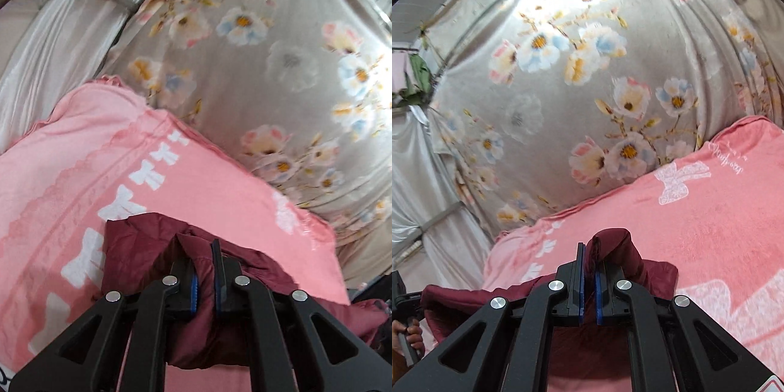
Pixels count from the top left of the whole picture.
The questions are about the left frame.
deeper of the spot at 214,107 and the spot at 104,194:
The spot at 214,107
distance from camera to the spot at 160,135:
65.0 cm
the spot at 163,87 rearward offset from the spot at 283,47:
21.2 cm
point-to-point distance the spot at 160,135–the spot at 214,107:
23.3 cm
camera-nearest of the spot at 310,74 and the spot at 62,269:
The spot at 62,269
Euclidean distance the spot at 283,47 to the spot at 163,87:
47.4 cm
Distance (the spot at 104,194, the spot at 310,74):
74.3 cm
